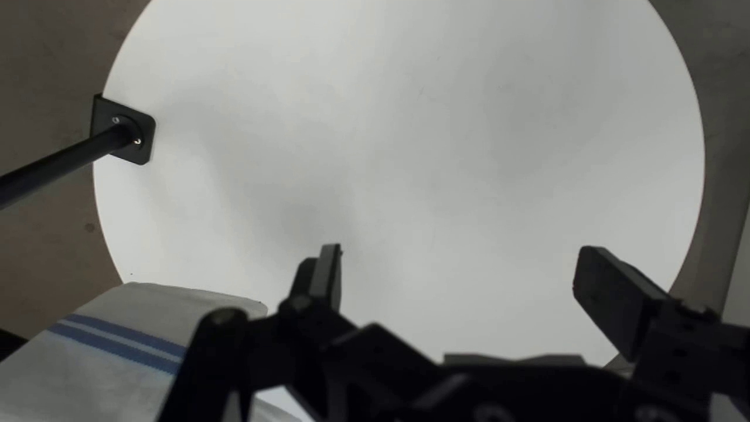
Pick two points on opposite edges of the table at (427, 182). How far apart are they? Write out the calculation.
Actual size ~ 88.1 cm
Edges: (94, 182), (703, 182)
Size in the image = 703 - 94 = 609 px
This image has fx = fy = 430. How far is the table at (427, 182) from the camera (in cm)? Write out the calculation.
Distance from the camera = focal length * actual size / size in the image = 430 * 88.1 / 609 = 62.2 cm
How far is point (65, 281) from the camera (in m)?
1.70
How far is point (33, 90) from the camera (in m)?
1.43
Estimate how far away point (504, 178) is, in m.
0.61
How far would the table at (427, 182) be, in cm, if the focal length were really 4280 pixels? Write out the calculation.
Distance from the camera = focal length * actual size / size in the image = 4280 * 88.1 / 609 = 619.2 cm
